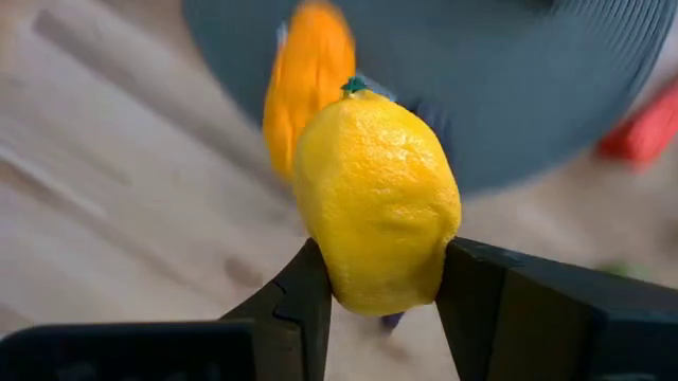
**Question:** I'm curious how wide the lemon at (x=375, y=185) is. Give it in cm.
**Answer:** roughly 3.9cm

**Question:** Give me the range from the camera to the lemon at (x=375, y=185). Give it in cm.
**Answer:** 8.2cm or so.

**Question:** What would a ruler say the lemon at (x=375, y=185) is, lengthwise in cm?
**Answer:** Estimated 5.8cm.

